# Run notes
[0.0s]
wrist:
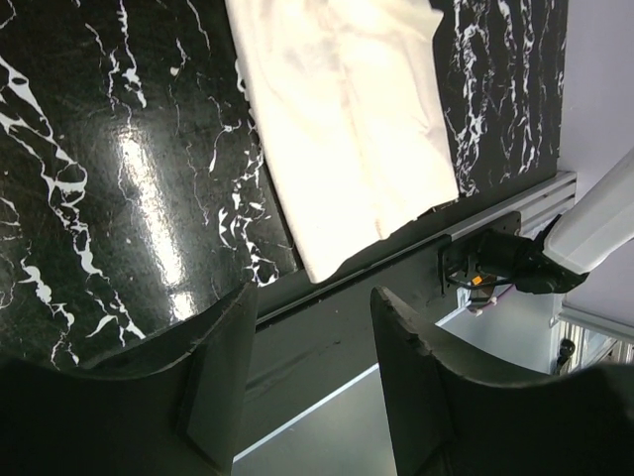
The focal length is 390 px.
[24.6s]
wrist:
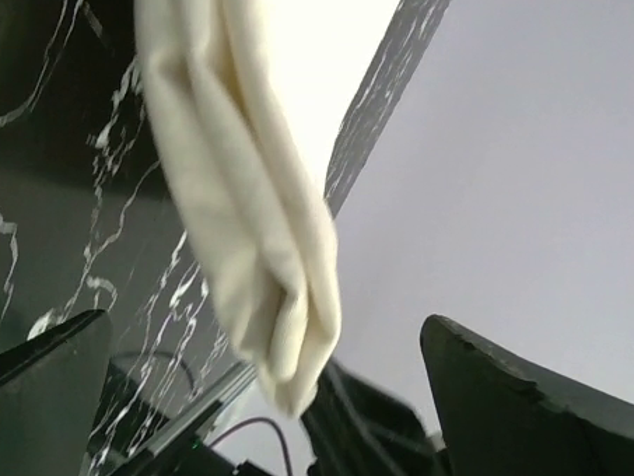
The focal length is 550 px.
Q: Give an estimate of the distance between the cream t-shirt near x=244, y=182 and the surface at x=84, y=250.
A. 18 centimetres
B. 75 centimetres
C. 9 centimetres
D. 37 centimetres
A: C
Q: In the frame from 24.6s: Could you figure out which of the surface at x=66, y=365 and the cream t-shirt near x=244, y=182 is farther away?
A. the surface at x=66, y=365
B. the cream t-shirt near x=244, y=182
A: B
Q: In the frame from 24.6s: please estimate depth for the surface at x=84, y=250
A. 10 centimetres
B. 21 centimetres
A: B
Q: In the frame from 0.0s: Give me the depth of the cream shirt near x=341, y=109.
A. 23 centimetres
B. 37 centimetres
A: B
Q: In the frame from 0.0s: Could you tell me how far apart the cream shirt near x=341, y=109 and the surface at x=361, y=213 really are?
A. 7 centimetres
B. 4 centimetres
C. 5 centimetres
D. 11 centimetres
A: D
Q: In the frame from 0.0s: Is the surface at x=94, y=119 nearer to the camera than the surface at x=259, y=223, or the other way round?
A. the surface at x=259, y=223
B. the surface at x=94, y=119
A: B
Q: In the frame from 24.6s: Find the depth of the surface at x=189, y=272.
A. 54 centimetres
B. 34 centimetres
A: B
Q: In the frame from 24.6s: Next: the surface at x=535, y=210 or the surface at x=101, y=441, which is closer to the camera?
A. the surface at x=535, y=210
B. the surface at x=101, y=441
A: B
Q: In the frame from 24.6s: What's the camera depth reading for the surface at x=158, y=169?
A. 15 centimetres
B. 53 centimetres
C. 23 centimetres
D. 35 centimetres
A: C
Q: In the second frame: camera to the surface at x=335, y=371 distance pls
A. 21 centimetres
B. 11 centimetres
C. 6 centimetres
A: A
